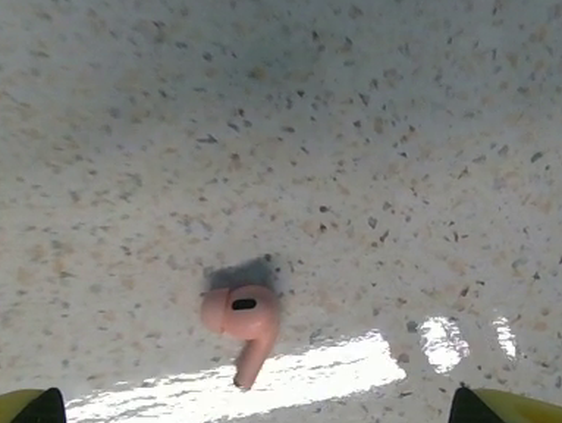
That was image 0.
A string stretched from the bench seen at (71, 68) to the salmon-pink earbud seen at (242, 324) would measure 0.085 metres.
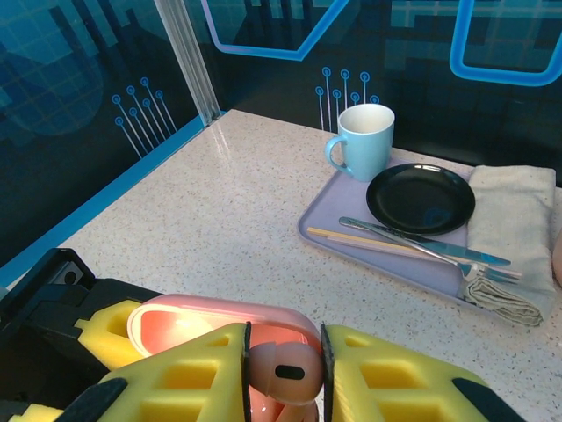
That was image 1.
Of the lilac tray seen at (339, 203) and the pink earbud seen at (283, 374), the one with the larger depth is the lilac tray.
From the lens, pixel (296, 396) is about 0.084 metres away.
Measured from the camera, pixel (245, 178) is 0.639 metres away.
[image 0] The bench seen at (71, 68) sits 0.155 metres from the camera.
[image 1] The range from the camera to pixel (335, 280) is 0.460 metres.
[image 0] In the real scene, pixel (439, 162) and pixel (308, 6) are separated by 0.056 metres, point to point.
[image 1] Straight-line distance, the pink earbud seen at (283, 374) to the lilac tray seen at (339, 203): 0.474 metres.
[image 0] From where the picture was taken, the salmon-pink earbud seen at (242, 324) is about 0.157 metres away.
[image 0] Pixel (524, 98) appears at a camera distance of 0.159 metres.
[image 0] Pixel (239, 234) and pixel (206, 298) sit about 0.021 metres from each other.
